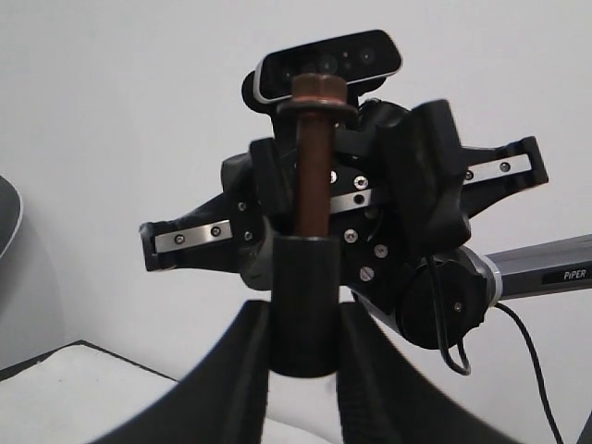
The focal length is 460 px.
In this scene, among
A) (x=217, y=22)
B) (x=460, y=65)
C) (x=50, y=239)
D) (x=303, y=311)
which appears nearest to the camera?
(x=303, y=311)

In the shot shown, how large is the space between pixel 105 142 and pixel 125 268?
0.223 m

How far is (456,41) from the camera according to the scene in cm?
63.8

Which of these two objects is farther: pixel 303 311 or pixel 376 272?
pixel 376 272

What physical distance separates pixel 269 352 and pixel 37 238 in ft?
2.861

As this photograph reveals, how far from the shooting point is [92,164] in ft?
2.648

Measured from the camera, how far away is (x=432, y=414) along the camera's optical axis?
69 mm

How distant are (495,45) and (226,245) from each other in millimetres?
572

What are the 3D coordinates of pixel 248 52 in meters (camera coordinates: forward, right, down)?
(0.731, -0.077, -0.239)

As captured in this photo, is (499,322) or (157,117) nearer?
(499,322)

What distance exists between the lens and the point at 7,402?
1.984ft

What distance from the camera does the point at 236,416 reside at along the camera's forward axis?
0.067m

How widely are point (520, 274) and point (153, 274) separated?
0.627 meters

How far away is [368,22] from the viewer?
2.225 feet

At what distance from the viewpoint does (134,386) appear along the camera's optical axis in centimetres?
74.5

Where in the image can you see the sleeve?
[302, 306]

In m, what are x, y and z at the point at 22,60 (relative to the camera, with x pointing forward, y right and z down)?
(0.820, -0.487, -0.252)

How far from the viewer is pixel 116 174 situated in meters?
0.798
